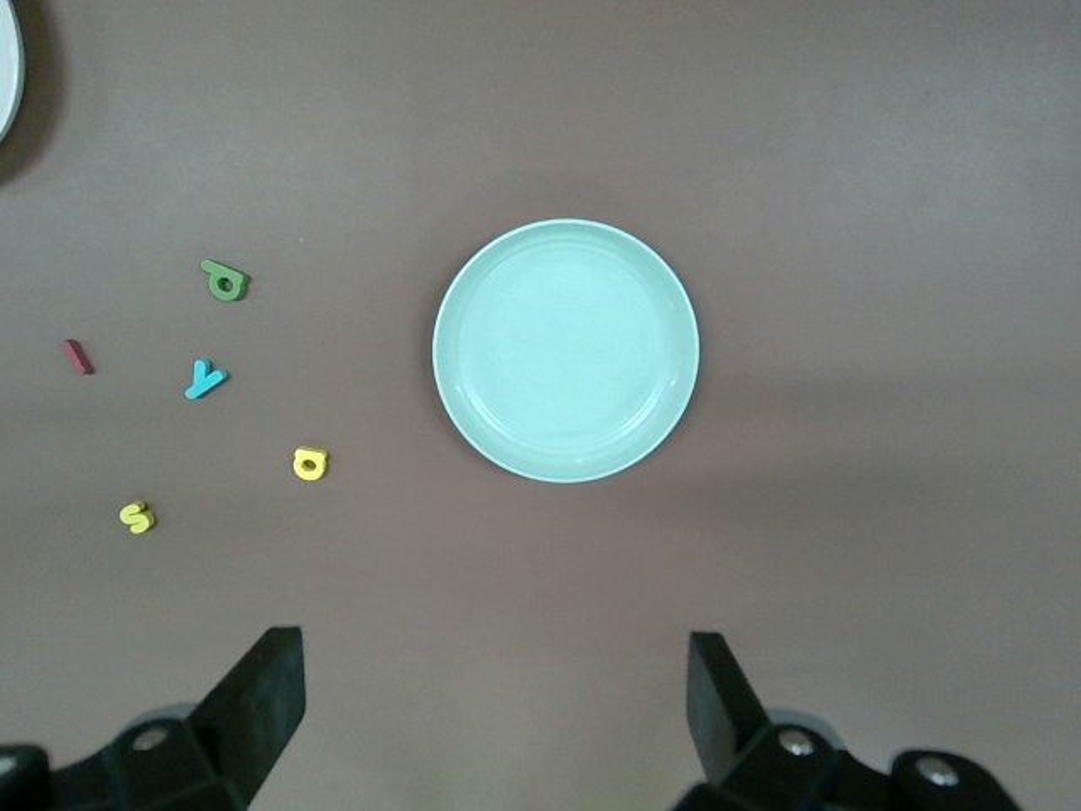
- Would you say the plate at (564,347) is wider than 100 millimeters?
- Yes
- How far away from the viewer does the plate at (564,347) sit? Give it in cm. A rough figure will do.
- 51 centimeters
